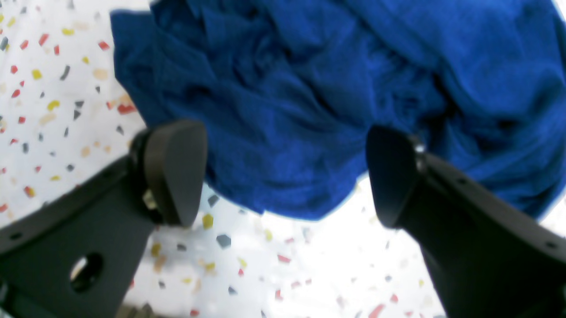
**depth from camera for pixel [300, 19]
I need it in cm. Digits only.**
18.2

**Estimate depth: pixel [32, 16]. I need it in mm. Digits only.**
209

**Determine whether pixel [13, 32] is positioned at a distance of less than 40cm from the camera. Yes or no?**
Yes.

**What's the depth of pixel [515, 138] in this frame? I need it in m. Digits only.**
0.192

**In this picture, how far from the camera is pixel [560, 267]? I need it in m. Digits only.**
0.041

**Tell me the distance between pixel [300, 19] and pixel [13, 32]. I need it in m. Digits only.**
0.255

